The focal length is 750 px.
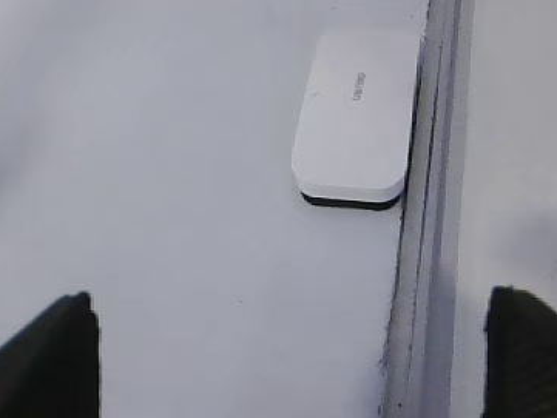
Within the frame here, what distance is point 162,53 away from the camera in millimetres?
515

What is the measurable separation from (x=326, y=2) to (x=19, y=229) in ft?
0.862

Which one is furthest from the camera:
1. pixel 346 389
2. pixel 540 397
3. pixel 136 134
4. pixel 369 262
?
pixel 136 134

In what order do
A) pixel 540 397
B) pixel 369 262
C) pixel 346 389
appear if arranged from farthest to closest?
pixel 369 262
pixel 346 389
pixel 540 397

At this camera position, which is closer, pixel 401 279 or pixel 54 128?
pixel 401 279

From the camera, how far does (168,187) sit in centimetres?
43.3

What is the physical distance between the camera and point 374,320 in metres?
0.362

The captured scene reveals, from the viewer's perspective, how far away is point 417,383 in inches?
13.47

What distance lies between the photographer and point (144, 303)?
1.255 feet

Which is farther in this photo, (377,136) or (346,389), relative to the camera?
(377,136)

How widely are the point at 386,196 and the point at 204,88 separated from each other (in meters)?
0.156

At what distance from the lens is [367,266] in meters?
0.382

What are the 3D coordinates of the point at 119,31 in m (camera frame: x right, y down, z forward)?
(-0.113, -0.126, 0.536)

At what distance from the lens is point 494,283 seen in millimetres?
383

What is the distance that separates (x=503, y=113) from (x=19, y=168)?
293 millimetres

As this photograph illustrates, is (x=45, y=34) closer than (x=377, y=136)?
No

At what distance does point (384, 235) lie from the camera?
395 mm

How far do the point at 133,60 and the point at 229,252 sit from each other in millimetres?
183

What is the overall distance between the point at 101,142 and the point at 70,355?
1.212ft

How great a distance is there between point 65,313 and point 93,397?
0.058 ft

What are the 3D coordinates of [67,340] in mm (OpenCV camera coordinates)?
(-29, 18, 106)

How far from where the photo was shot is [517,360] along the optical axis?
4.09 inches

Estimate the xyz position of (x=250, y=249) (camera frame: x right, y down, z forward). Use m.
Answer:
(-0.015, 0.021, 0.398)
